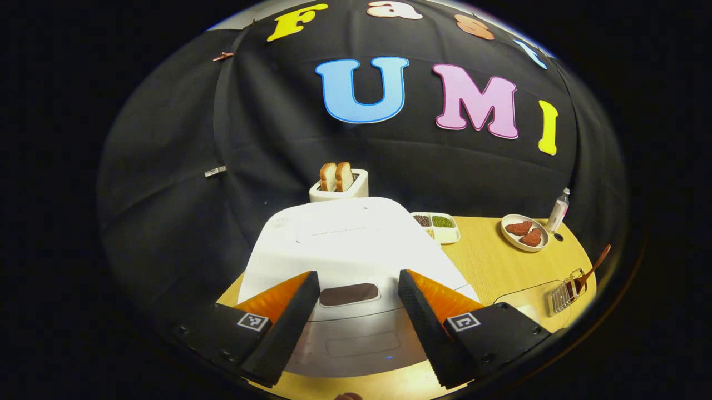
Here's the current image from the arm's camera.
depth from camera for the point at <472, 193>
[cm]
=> Approximately 54.5 cm
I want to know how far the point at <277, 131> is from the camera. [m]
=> Approximately 0.576 m
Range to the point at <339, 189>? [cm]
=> Approximately 42.7 cm
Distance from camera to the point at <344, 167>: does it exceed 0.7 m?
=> Nope
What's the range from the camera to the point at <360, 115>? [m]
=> Approximately 0.524 m
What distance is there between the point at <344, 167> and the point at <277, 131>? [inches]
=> Approximately 14.7 in
